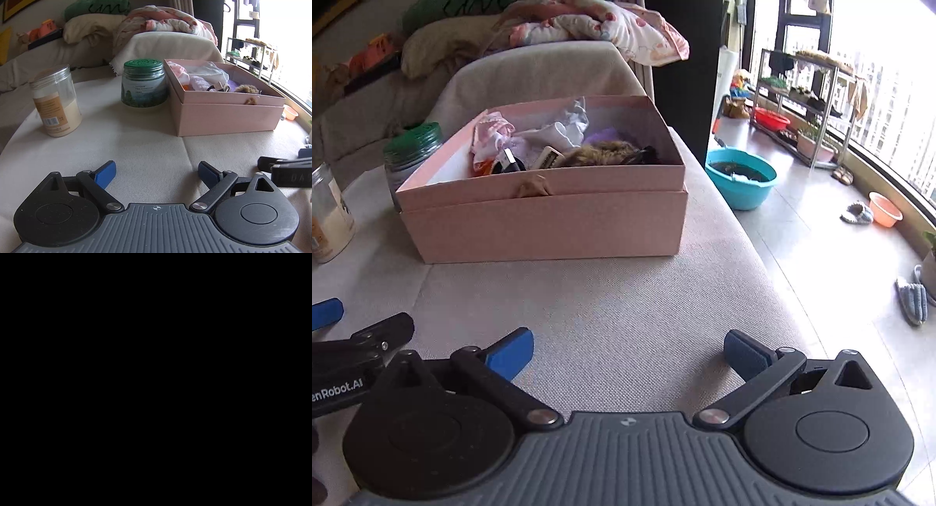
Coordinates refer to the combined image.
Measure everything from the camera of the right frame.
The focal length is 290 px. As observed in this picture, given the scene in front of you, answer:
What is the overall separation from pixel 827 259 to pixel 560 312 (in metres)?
1.203

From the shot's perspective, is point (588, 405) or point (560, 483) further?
point (588, 405)

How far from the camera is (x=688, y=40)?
724 mm

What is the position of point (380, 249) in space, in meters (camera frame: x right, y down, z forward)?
(-0.237, -0.012, 0.204)

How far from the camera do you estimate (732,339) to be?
0.121m

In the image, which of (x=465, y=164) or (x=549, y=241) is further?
(x=465, y=164)

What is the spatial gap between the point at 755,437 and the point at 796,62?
253.3 cm

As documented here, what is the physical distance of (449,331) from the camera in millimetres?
151

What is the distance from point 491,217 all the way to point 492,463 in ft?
0.512

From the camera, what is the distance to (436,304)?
0.540 feet

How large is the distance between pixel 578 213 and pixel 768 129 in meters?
2.516

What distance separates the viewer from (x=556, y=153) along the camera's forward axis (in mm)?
216

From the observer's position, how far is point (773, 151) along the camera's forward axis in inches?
70.69

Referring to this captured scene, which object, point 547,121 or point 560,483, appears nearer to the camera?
point 560,483

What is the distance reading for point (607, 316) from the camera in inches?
6.45

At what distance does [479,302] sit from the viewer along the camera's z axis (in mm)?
168

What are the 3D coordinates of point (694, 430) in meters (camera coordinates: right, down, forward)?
(0.014, 0.035, 0.052)

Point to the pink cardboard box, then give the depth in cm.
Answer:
(546,222), 17.3 cm
